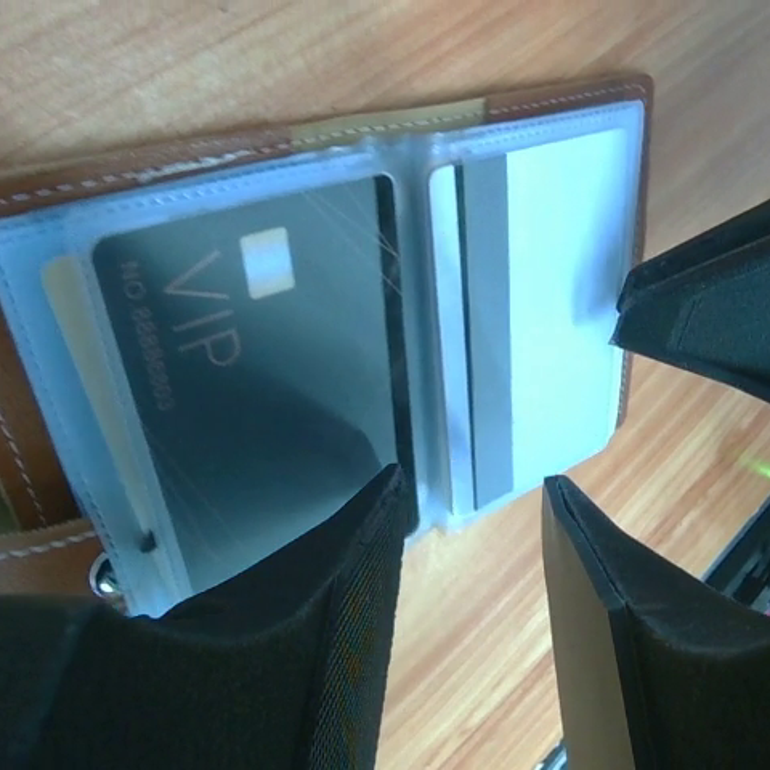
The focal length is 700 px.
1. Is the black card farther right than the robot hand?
No.
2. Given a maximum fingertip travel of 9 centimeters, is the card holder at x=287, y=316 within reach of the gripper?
Yes.
